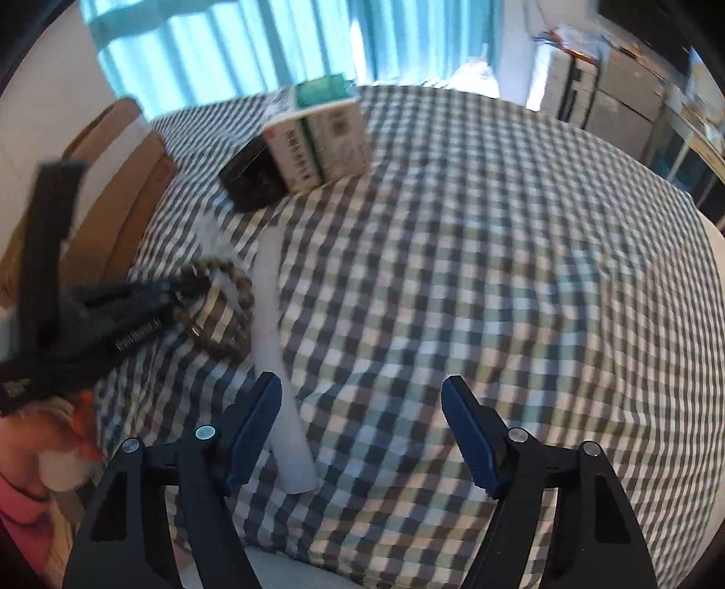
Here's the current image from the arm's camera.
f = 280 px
A string stretched from pixel (547, 245) to pixel (317, 192) would measure 19cm.
The camera is separated from pixel (317, 192) by 22cm.
The distance from the camera to pixel (352, 413) comes out to 15cm.
The distance from the camera to pixel (278, 154) is 19cm.
